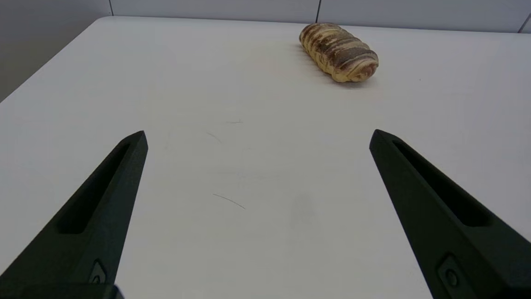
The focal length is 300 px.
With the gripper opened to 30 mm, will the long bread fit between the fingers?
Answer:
no
